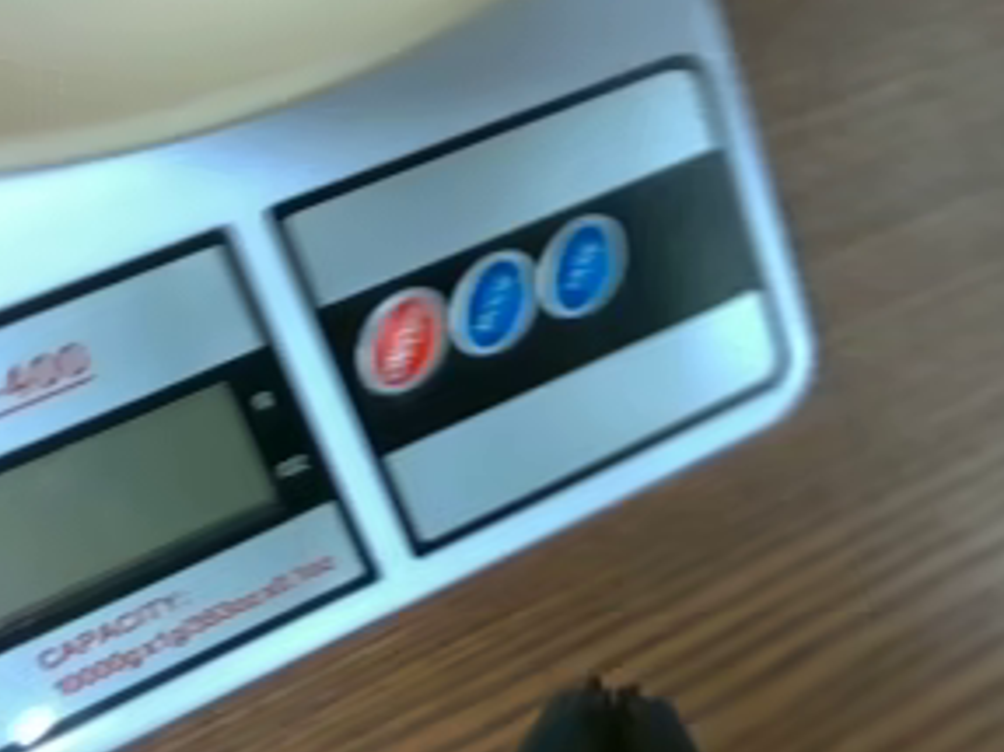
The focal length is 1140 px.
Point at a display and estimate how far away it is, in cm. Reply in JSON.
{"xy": [159, 480], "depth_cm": 15.2}
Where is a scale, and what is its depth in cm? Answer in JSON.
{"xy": [75, 428], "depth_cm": 14.7}
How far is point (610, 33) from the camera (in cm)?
16.6
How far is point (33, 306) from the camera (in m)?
0.143
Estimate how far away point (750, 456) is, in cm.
20.2
